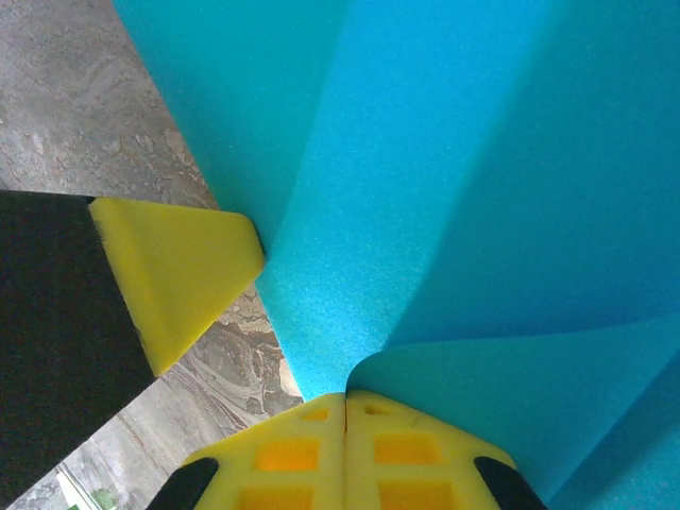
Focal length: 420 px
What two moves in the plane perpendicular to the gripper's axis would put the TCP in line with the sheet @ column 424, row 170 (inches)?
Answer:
right by 0.5in, then up by 2.2in
